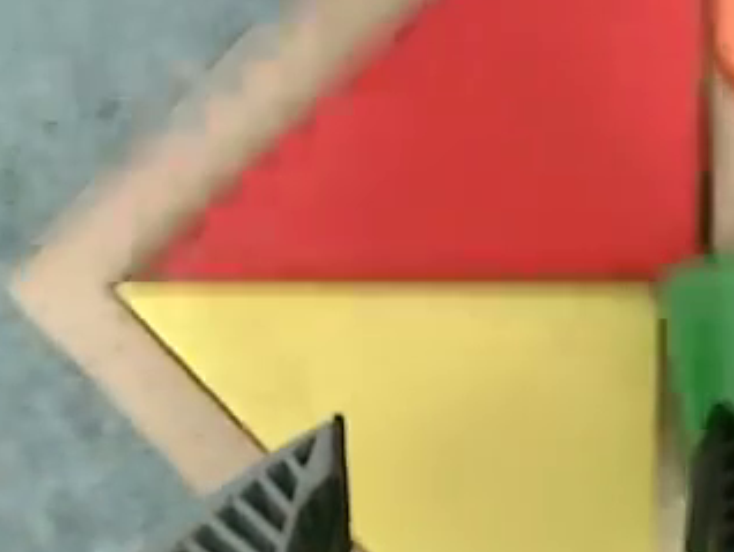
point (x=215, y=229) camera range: 14 cm.
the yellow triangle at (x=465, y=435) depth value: 13 cm.
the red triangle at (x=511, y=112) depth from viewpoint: 13 cm.
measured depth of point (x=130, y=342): 14 cm.
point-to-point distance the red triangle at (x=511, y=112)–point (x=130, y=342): 6 cm.
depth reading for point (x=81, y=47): 15 cm.
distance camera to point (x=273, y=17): 14 cm.
